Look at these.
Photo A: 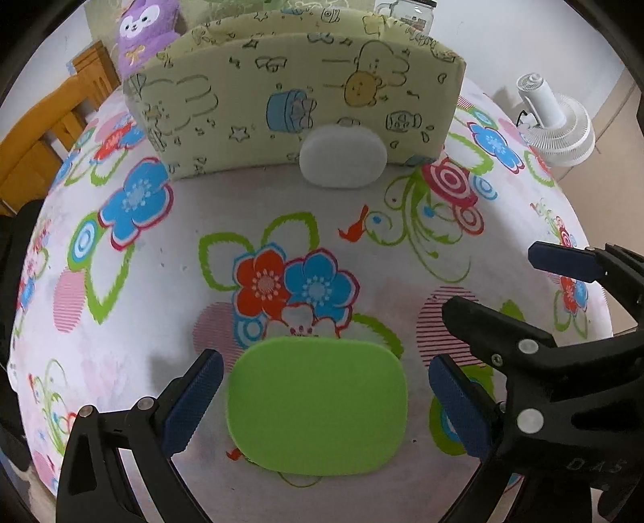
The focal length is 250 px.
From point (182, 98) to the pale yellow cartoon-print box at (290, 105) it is 6.2 centimetres.
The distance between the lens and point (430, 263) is 14.4 centimetres.
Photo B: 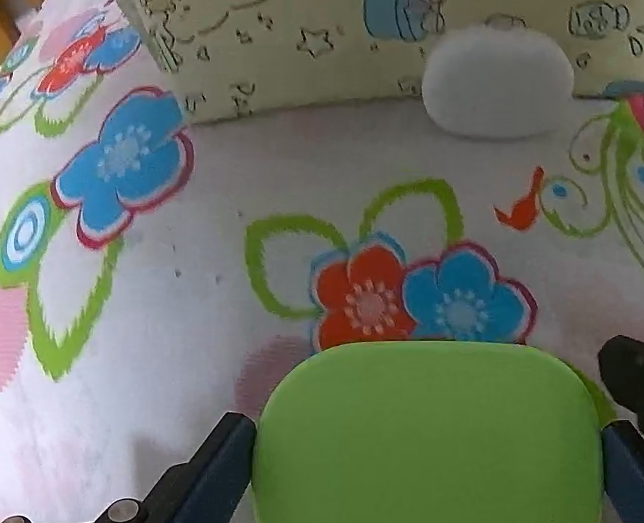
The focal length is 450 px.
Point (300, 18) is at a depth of 13.7 centimetres.
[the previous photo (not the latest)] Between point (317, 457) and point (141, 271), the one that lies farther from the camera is point (141, 271).
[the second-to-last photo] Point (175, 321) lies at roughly 12.2 centimetres from the camera.
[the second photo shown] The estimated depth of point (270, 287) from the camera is 14.6 centimetres.
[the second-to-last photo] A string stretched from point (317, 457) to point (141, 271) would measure 15.3 centimetres.
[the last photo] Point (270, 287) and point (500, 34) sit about 11.3 centimetres from each other.
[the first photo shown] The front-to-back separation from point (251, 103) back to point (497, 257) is 4.5 centimetres.
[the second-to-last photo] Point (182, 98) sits 9.0 centimetres from the camera.
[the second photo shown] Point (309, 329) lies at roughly 13.7 centimetres from the camera.
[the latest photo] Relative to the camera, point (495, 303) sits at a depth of 12.8 centimetres.
